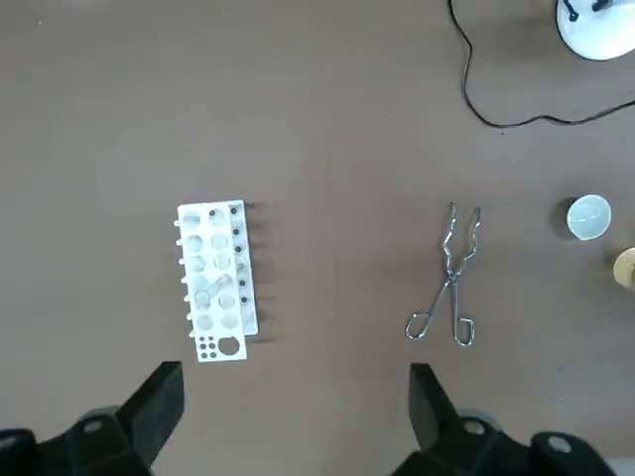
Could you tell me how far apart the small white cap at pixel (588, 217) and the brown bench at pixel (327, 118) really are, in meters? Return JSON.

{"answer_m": 0.421}

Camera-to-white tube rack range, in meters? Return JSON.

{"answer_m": 0.527}

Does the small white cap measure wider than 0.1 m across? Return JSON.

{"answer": false}

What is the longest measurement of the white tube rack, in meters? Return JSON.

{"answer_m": 0.223}

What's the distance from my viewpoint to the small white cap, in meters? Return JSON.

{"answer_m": 0.576}

